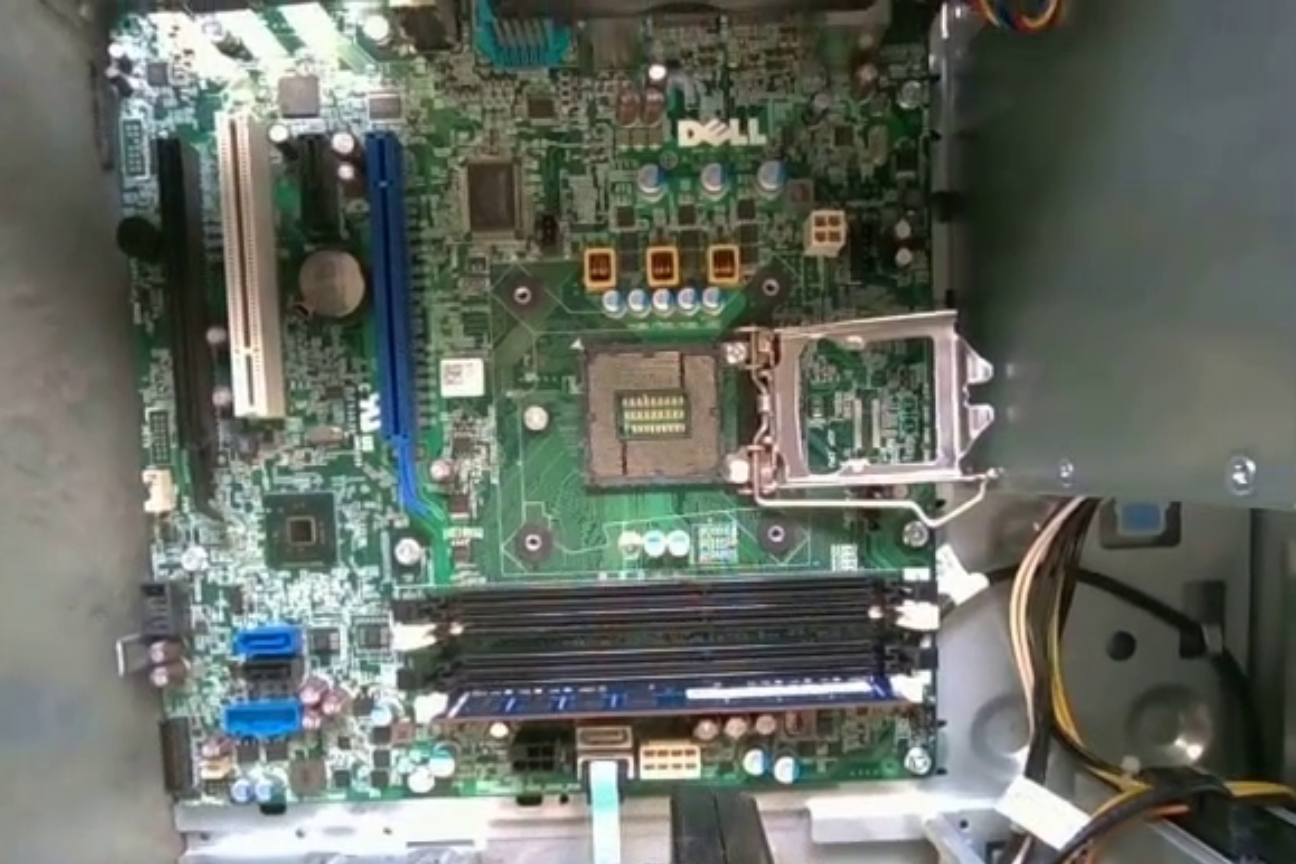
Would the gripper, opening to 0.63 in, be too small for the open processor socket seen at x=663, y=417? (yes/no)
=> yes
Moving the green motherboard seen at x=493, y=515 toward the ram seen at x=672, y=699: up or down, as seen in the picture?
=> down
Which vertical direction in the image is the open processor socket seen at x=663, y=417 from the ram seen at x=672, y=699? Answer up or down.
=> up
